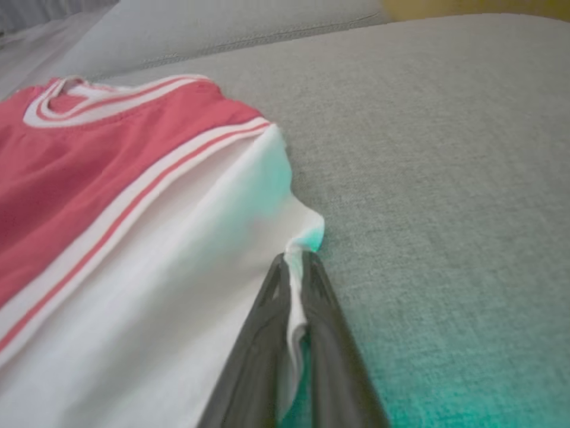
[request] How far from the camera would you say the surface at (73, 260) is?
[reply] roughly 10 centimeters
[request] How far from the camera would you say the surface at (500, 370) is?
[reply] roughly 7 centimeters
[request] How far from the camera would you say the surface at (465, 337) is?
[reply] roughly 8 centimeters
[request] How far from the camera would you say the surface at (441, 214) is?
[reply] roughly 10 centimeters
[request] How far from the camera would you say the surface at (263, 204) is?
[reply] roughly 11 centimeters
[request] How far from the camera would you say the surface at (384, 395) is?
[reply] roughly 7 centimeters
